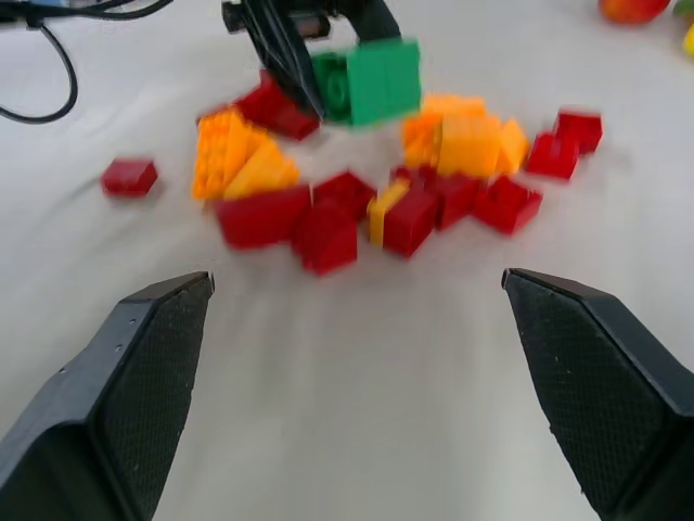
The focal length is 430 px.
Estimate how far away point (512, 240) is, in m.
0.27
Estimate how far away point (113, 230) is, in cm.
29.0
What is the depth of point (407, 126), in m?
0.33
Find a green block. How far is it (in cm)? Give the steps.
Position in the image: (370, 81)
Edge pixels: (321, 93), (419, 72)
Size in the image = √((419 - 321)² + (93 - 72)²) = 100 px
True size ≈ 5.2 cm
Depth = focal length · true size / size in the image = 430 · 5.2 / 100 = 22.4 cm
